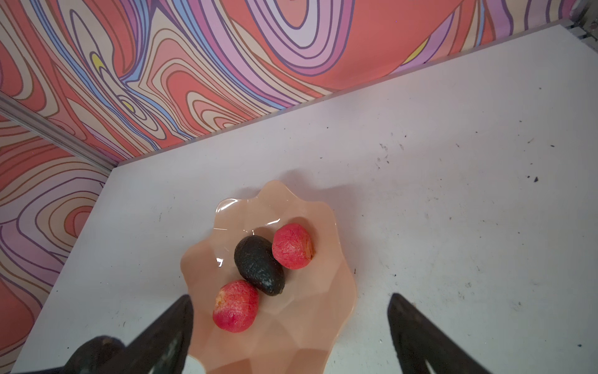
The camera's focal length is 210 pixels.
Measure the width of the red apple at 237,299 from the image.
Approx. 5.6 cm.
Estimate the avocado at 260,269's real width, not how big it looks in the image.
Approx. 5.1 cm.
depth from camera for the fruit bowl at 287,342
Approx. 25.9 cm.
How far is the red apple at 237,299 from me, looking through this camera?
Approx. 26.4 cm.
